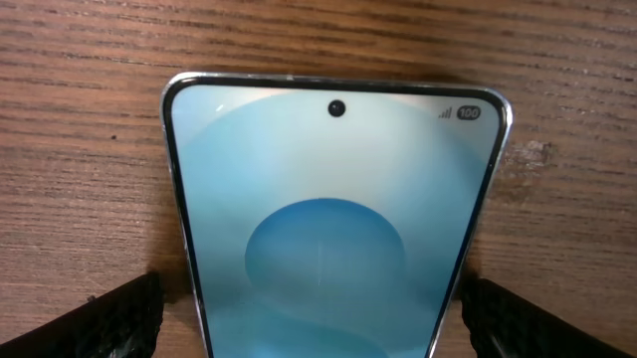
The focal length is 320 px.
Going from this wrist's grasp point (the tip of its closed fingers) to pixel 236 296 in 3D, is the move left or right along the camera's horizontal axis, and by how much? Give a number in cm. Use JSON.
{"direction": "left", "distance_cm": 2.2}

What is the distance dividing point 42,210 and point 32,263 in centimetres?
2.0

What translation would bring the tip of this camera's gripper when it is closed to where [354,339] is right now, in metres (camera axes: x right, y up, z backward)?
(0.012, -0.014, -0.001)

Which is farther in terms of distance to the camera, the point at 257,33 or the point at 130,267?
the point at 130,267

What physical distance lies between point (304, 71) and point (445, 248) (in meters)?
0.06

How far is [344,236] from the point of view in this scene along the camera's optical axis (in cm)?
7.8

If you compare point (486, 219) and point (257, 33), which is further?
point (486, 219)

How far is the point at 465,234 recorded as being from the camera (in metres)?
0.08

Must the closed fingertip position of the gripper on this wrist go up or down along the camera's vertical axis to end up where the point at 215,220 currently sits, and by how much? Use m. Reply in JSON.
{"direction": "up", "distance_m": 0.024}

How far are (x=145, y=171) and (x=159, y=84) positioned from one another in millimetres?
22

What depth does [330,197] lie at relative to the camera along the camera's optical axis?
73 millimetres

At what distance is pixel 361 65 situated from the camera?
6.8 centimetres

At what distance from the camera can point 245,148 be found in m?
0.07

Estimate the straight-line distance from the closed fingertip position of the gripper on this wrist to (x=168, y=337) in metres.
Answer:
0.05

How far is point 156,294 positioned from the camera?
93mm

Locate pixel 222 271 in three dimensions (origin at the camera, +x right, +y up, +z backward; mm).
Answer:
(-25, -24, -84)

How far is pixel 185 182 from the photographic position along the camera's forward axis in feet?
0.23

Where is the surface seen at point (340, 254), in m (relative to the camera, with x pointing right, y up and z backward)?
(0.005, -0.018, -0.081)

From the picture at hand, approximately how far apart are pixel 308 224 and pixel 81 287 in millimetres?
74

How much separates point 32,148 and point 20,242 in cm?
3.1

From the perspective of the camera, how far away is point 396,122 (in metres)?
0.07

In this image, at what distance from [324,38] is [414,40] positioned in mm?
18

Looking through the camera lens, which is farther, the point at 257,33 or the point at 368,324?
the point at 368,324

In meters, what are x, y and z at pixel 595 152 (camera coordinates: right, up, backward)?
(0.068, 0.007, -0.078)

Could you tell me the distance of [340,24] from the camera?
6.4 cm
